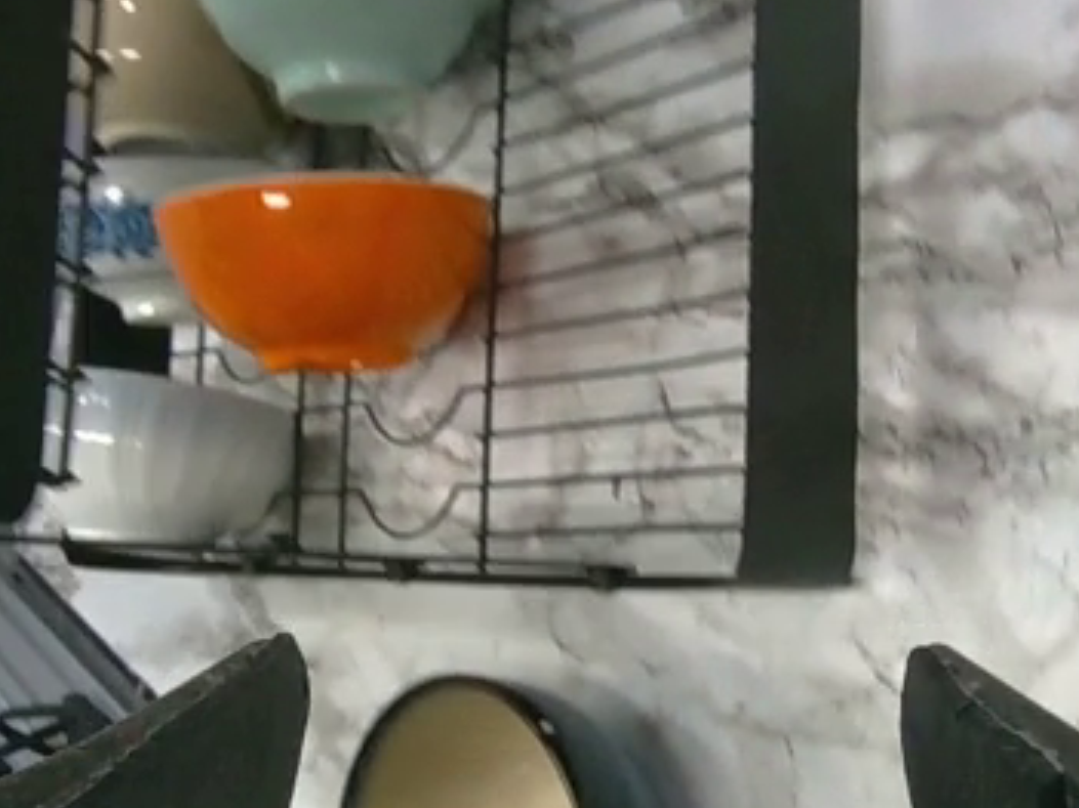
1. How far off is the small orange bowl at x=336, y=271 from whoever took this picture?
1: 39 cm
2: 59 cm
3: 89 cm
1: 39 cm
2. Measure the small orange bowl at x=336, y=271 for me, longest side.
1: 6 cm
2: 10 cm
2: 10 cm
